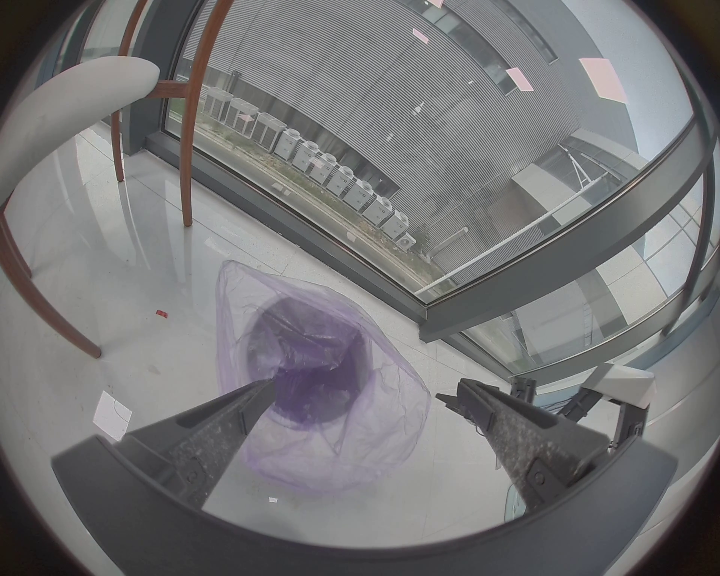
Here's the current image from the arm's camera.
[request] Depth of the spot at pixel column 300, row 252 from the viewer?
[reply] 25.8 inches.
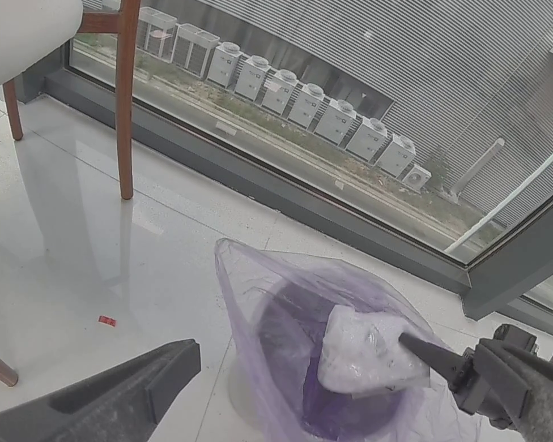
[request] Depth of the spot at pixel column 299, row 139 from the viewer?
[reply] 27.3 inches.
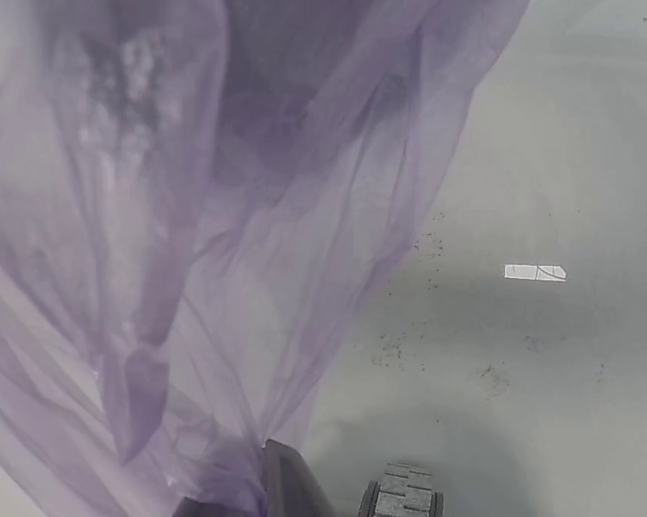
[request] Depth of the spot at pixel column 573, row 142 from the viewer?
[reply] 11.9 inches.
